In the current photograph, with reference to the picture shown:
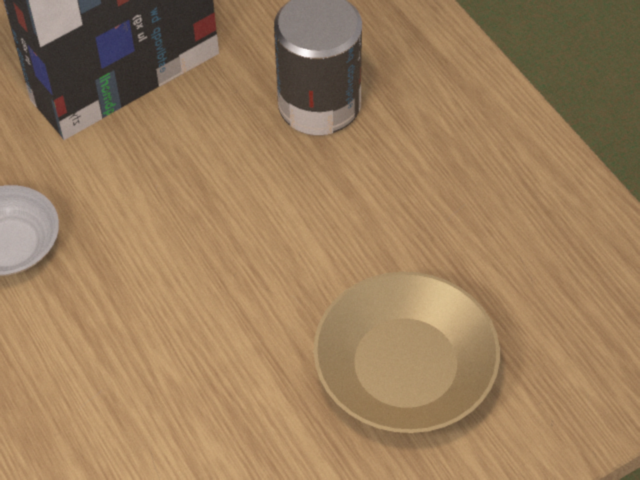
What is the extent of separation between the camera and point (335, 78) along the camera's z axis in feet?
3.99

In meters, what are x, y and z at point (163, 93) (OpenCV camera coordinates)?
(-0.142, -0.132, 1.310)

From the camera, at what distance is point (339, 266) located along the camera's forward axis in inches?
47.29

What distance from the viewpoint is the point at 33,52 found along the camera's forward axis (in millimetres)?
1208

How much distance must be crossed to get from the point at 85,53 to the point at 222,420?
33.6 centimetres

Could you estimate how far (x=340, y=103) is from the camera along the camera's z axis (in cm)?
124.7

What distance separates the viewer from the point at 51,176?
4.127 feet

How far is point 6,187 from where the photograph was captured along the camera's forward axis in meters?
1.22

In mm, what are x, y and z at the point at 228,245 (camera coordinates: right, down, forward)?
(-77, 5, 1214)

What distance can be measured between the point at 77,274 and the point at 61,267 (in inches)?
0.62

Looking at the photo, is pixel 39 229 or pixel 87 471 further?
pixel 39 229

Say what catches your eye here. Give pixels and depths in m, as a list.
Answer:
- can (318, 64): 1.198 m

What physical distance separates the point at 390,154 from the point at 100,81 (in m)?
0.26

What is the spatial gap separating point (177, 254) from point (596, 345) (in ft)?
1.15

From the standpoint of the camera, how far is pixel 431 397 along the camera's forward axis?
112.6 cm

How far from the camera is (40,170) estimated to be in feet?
4.14

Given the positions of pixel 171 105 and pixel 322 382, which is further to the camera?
pixel 171 105

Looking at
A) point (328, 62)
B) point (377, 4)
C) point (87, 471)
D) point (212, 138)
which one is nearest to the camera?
point (87, 471)
